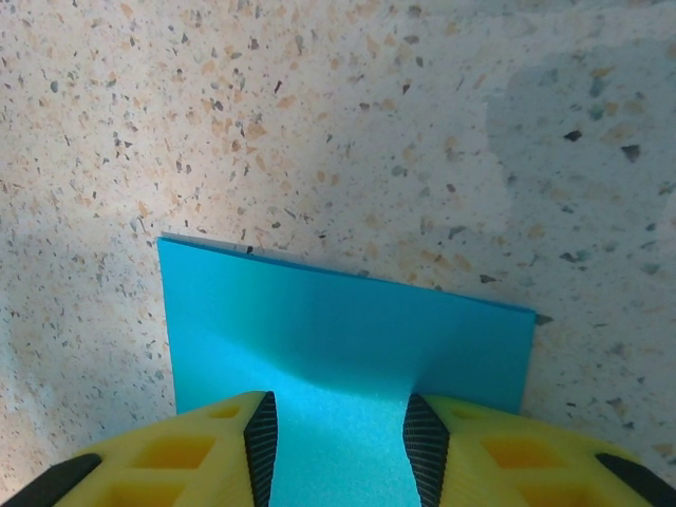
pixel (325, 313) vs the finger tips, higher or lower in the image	Higher.
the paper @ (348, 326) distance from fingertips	1.9 cm.
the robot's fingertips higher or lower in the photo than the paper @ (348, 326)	Lower.
